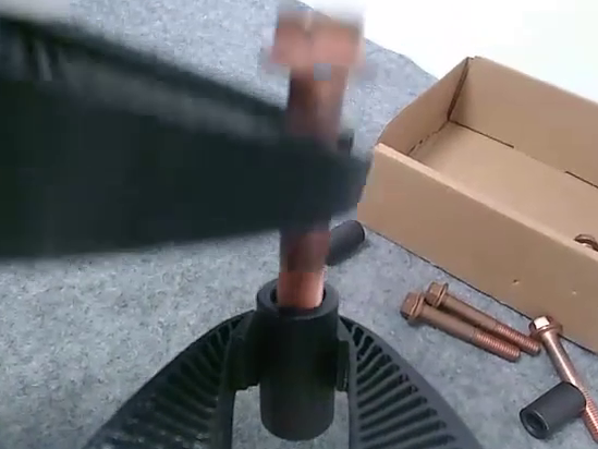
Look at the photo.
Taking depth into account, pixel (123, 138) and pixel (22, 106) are 0.6 inches apart.
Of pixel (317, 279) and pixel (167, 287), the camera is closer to pixel (317, 279).
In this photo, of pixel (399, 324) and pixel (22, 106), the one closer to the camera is pixel (22, 106).
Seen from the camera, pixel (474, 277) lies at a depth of 12.1 inches.
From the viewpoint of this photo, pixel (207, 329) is 11.0 inches away.
